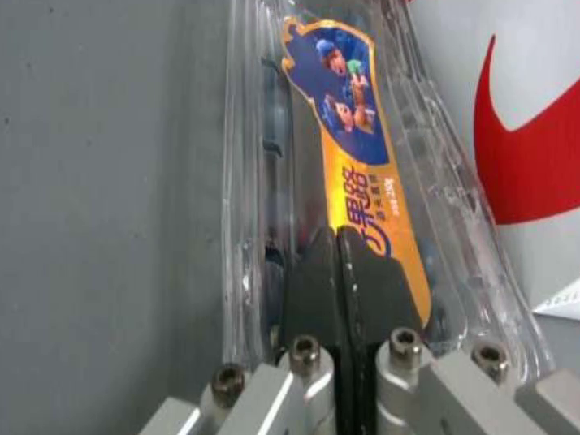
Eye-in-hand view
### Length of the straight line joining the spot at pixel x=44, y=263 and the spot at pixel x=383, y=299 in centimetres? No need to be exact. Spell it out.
nine centimetres

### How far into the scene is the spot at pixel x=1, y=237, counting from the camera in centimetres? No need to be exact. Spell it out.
eleven centimetres

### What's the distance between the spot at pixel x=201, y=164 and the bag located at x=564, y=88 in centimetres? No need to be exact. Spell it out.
twenty-one centimetres

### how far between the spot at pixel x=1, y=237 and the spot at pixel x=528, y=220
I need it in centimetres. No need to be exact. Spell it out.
twenty-six centimetres

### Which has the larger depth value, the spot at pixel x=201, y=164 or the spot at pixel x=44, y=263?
the spot at pixel x=201, y=164

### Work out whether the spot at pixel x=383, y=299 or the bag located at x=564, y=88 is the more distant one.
the bag located at x=564, y=88

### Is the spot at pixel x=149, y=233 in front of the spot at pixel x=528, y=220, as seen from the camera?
yes

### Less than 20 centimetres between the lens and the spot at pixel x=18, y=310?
yes

